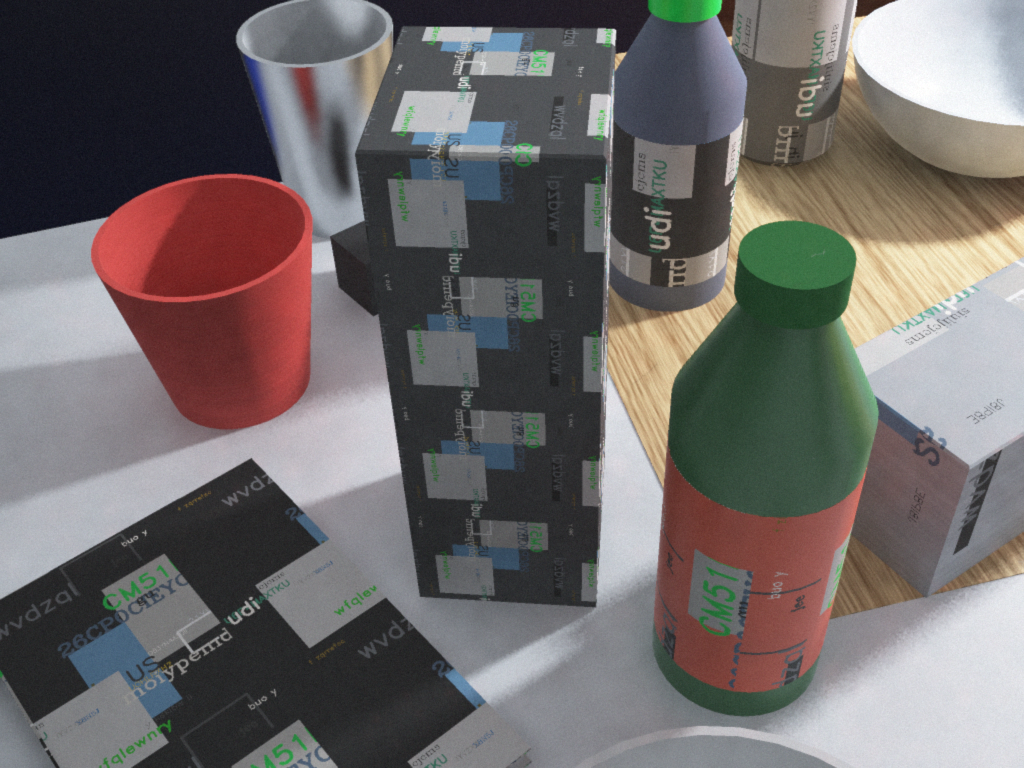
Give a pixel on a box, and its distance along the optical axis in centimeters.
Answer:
(496,300), 33.7 centimeters

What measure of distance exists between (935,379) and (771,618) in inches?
4.56

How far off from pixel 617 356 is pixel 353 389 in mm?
122

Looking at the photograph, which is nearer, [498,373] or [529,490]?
[498,373]

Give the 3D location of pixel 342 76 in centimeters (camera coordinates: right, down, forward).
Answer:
(-7.9, -14.4, 54.1)

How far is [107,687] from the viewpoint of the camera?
1.323 ft

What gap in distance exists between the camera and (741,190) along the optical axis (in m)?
0.631

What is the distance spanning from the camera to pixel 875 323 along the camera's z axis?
21.46 inches

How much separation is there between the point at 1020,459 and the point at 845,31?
284mm

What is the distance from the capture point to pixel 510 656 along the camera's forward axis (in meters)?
0.418

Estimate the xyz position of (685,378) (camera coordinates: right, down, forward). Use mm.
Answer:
(50, -2, 333)

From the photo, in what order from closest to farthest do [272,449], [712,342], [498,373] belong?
[712,342], [498,373], [272,449]

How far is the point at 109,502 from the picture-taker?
48.0cm

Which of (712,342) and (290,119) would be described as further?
(290,119)

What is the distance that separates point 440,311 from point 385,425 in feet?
0.571

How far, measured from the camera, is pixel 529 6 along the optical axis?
1000mm

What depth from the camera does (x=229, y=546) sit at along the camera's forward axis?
448 millimetres

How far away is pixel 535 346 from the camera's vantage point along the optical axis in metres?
0.347
